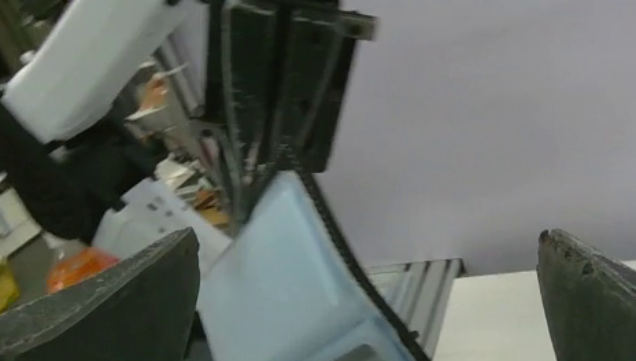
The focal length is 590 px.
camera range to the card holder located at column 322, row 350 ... 225 millimetres
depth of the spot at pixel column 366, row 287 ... 215 millimetres
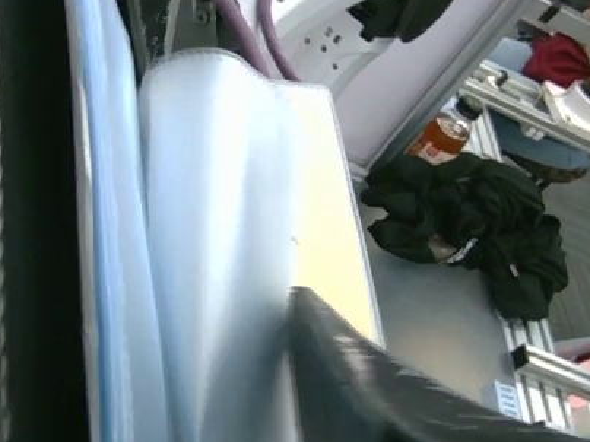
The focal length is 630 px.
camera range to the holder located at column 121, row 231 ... 100 millimetres
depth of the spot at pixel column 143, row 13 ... 179 millimetres
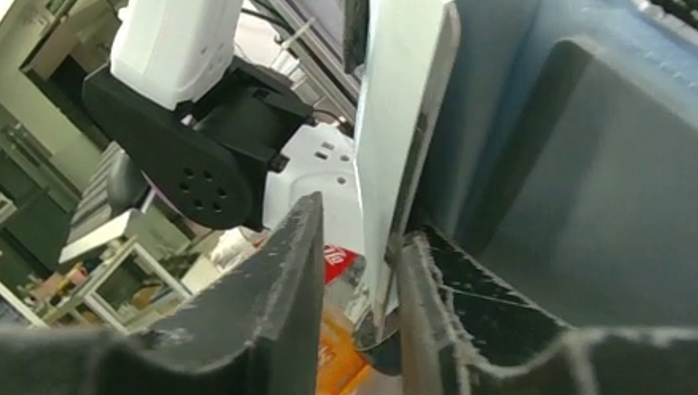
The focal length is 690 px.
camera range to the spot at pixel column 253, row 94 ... 437 millimetres
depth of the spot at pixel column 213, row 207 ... 425 millimetres
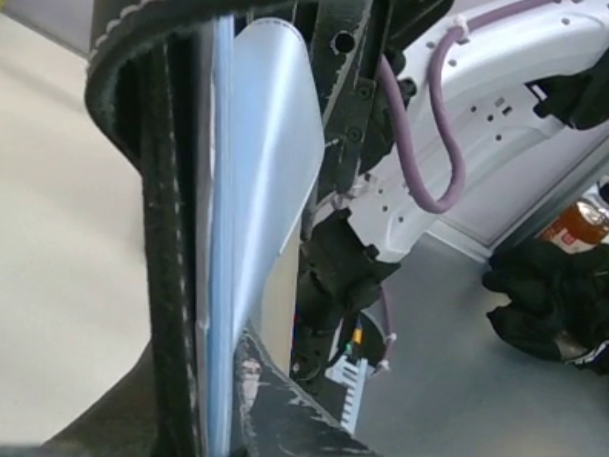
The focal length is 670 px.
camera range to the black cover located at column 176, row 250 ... 73 millimetres
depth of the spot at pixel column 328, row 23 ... 253 millimetres
